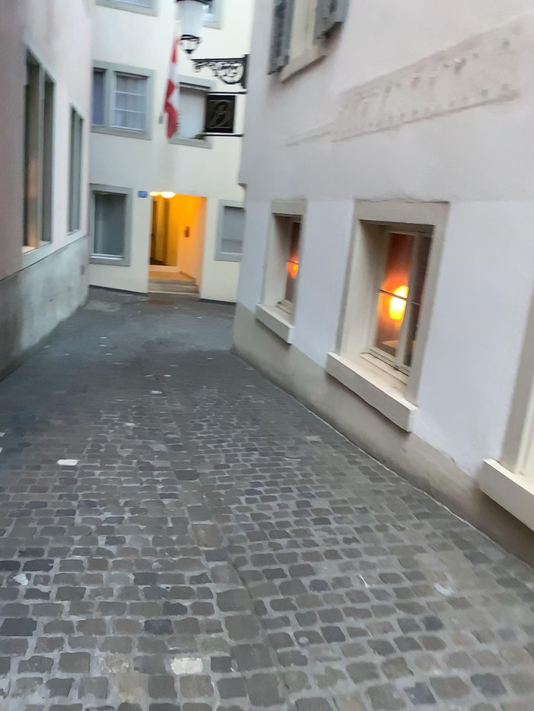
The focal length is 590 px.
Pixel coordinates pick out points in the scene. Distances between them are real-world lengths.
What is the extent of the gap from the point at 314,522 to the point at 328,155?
3224 mm

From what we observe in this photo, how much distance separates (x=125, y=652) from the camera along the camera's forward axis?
179 cm

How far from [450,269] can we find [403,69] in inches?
57.0

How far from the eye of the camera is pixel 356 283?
176 inches

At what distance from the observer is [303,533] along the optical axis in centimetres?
273

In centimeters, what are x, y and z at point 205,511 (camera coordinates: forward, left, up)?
(292, 30, -80)

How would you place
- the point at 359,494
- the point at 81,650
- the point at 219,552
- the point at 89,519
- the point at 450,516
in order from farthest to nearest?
the point at 359,494 > the point at 450,516 > the point at 89,519 > the point at 219,552 > the point at 81,650

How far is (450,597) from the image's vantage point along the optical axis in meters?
2.23

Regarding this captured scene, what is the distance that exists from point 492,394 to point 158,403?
2935 millimetres

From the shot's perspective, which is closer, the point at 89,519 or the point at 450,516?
the point at 89,519

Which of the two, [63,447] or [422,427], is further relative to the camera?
[63,447]

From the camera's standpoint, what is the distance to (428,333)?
336 centimetres

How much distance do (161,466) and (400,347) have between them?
1873mm

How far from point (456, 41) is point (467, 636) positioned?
9.49 feet

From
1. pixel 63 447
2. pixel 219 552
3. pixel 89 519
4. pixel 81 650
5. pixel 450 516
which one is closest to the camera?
pixel 81 650

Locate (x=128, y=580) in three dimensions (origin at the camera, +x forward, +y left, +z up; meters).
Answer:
(2.20, 0.51, -0.87)

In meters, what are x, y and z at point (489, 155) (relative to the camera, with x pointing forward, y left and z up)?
(2.87, -1.08, 0.93)

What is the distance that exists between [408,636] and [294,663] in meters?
0.42

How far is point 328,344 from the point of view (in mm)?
4828

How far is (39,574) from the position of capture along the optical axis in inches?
85.7

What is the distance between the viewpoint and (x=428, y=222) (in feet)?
11.3

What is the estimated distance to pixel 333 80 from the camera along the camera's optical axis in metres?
4.89

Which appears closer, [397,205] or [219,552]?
[219,552]
